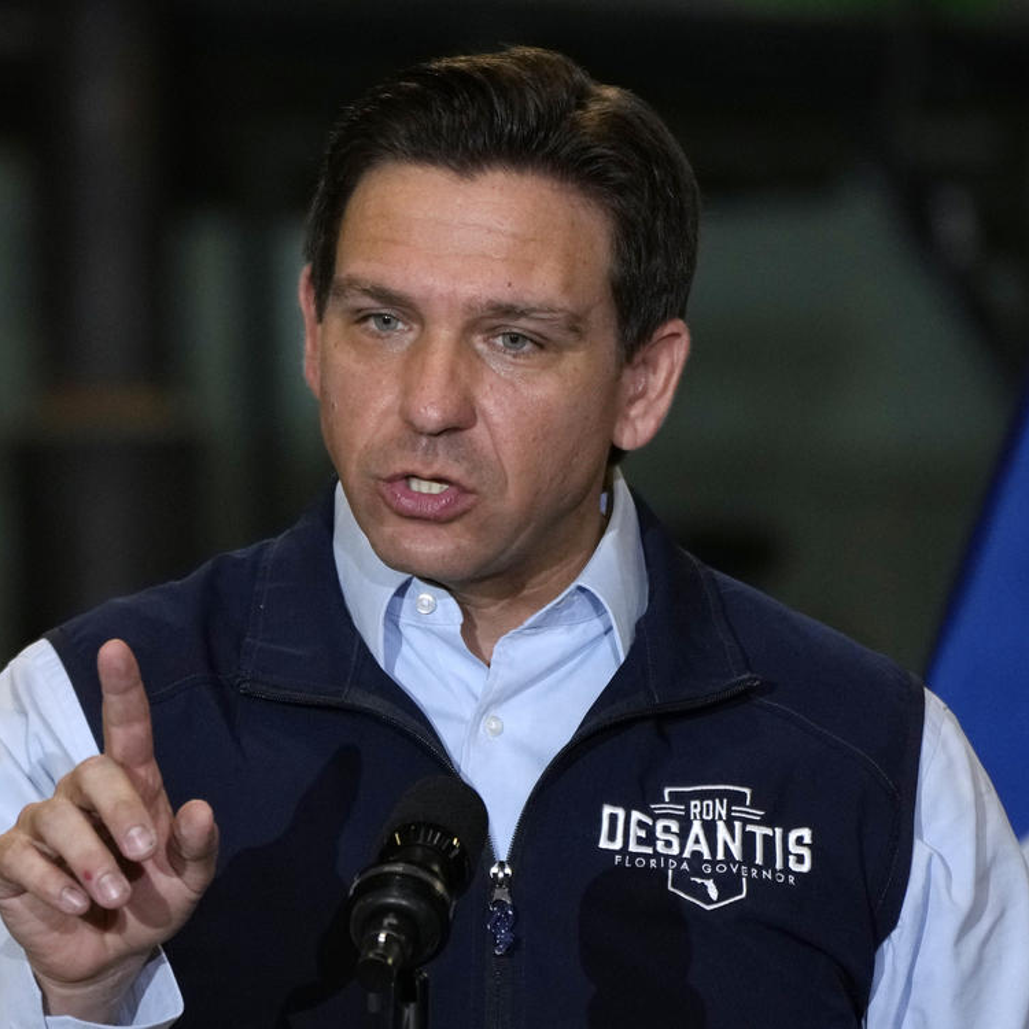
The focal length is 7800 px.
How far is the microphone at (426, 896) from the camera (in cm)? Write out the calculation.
Edge pixels: (458, 777), (370, 990)
True span across the view ≈ 9.8 cm
Apparent span = √((458 - 370)² + (990 - 777)²) = 230 px
Depth = focal length × true span / apparent span = 7800 × 9.8 / 230 = 332.3 cm
